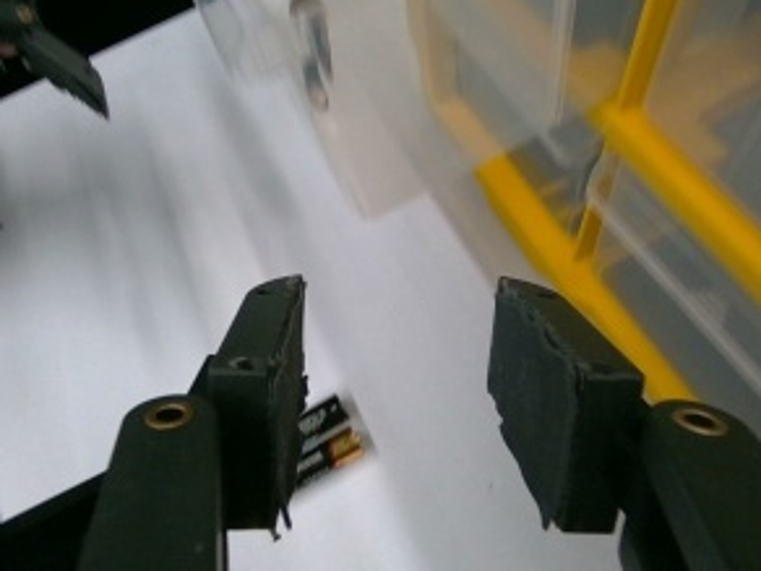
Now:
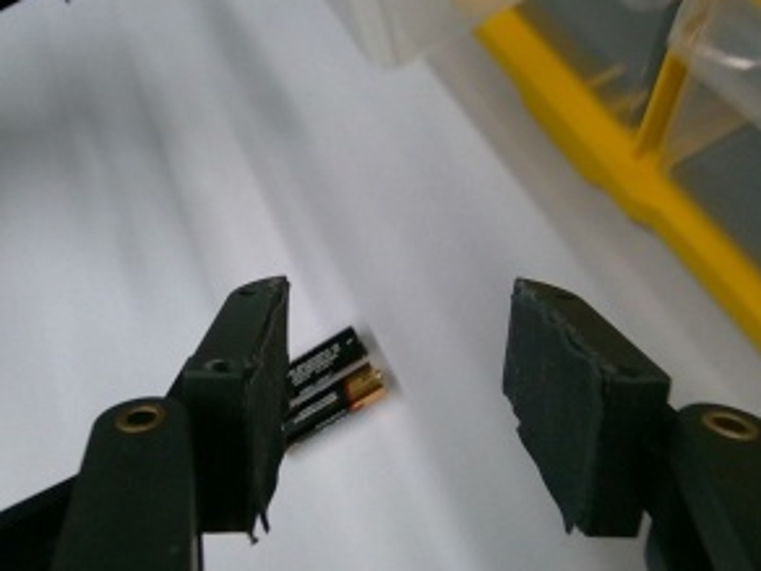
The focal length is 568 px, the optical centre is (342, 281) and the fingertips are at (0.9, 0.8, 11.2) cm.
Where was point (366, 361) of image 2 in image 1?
[347, 425]
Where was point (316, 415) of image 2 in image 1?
[304, 471]
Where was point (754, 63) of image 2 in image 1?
[644, 224]
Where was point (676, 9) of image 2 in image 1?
[591, 169]
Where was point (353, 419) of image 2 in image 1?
[334, 475]
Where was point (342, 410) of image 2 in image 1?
[326, 467]
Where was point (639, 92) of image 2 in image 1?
[577, 205]
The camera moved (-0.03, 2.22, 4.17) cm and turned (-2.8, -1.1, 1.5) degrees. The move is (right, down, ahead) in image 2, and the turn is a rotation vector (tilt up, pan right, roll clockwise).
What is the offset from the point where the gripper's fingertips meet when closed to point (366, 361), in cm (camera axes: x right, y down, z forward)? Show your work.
Same point in image 1: (347, 425)
Lens distortion: small
With the camera's turn undone = (347, 425) rotated by (2.8, 1.1, -1.5) degrees = (361, 396)
Shift in y = 396 - 361 = 35 px
Pixels from centre = 396 - 281 = 115 px
Depth = (focal length × move down - pixels from centre × move ahead) / shift = (568 × 2.22 - 115 × 4.17) / 35 = (1260.96 - 479.55) / 35 = 781.41 / 35 = 22.3 cm
Right of the camera = (x - centre x) × depth / focal length = (366 - 342) × 22.3 / 568 = 0.9 cm
Down from the camera = (y - centre y) × depth / focal length = (361 - 281) × 22.3 / 568 = 3.1 cm
Offset = (right, down, depth) - fingertips = (0.9, 3.1, 22.3) - (0.9, 0.8, 11.2) = (0.0, 2.3, 11.1) cm
Between the fingers? no
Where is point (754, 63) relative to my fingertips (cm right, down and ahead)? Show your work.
Same point in image 1: (644, 224)
Lens distortion: small
With the camera's turn undone = (644, 224) rotated by (2.8, 1.1, -1.5) degrees = (658, 187)
Shift in y = 187 - 63 = 124 px
Pixels from centre = 187 - 281 = -94 px
Depth = (focal length × move down - pixels from centre × move ahead) / shift = (568 × 2.22 - (-94) × 4.17) / 124 = (1260.96 - (-391.98)) / 124 = 1652.94 / 124 = 13.3 cm
Right of the camera ≈ 9.8 cm
Down from the camera ≈ -5.1 cm
Offset = (right, down, depth) - fingertips = (9.8, -5.1, 13.3) - (0.9, 0.8, 11.2) = (8.9, -5.9, 2.1) cm
Between the fingers? no
